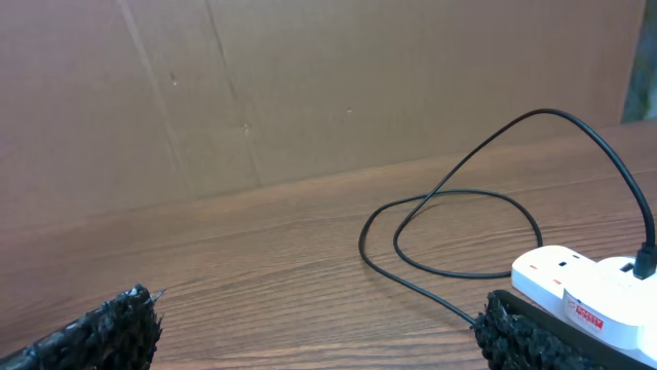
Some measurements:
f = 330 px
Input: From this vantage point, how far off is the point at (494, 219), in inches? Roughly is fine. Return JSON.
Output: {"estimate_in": 16}
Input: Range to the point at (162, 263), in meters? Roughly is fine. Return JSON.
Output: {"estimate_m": 0.48}
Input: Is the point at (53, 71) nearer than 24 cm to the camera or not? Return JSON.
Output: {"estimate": false}
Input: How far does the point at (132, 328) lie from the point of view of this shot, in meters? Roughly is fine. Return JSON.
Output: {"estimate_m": 0.08}
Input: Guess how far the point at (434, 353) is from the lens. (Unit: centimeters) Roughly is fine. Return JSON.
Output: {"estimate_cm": 28}
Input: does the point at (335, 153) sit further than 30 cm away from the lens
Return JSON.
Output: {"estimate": true}
